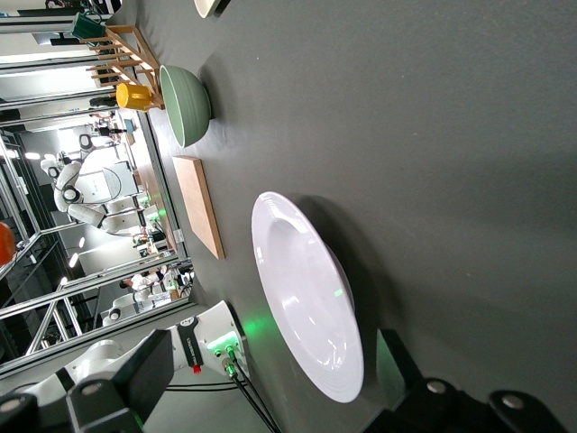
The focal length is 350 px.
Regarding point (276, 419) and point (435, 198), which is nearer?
point (435, 198)

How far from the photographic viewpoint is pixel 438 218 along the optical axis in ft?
0.67

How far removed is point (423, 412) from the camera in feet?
0.30

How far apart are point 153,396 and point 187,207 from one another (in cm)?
94.8

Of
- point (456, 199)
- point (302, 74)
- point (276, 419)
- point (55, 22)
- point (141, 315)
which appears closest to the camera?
point (456, 199)

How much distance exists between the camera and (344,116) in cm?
25.9

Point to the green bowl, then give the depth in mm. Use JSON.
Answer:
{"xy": [185, 105], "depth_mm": 524}

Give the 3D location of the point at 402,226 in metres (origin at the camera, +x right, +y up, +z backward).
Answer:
(0.075, -0.006, -0.235)

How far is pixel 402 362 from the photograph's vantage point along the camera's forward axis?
119 millimetres

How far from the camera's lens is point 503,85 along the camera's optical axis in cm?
15.1

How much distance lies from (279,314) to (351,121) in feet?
0.90

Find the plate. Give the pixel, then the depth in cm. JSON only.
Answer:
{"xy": [306, 298], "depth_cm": 40.3}

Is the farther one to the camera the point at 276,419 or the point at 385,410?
the point at 276,419

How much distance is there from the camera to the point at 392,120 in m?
0.22

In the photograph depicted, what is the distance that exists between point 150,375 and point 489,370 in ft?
0.61

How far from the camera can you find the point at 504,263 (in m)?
0.17

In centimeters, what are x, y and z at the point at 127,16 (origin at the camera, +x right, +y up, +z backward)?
(-54.2, 66.5, -114.2)

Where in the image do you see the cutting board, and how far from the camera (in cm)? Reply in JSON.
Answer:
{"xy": [200, 207], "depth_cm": 83.6}

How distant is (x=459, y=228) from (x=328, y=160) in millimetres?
131

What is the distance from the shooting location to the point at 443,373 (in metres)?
0.24
